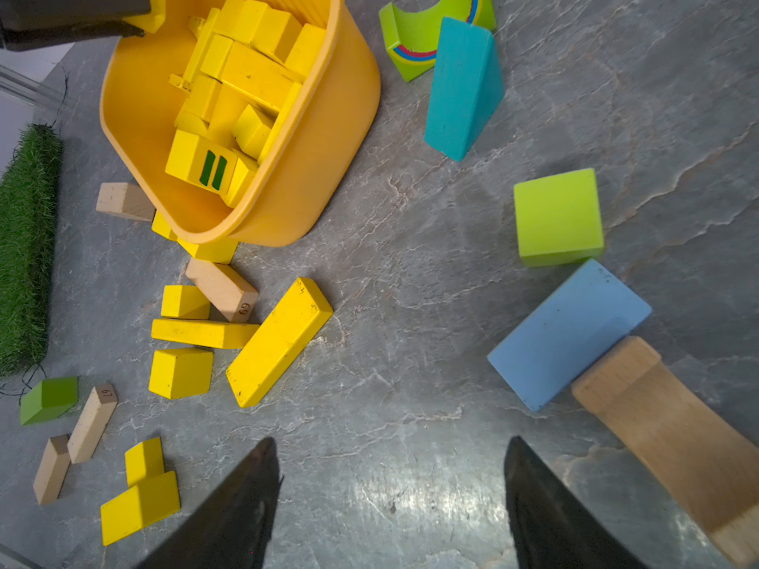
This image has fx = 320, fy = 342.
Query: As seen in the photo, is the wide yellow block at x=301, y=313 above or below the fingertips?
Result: Above.
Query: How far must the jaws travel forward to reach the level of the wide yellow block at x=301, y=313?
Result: 0.109 m.
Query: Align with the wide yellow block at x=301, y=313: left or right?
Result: Left.
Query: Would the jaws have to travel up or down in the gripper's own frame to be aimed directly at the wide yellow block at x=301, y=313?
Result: Down.
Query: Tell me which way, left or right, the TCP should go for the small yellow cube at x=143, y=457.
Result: Left.
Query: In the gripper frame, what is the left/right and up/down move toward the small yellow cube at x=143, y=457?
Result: Left 0.205 m and down 0.157 m.
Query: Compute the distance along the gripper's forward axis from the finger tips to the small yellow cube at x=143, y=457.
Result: 0.111 m.
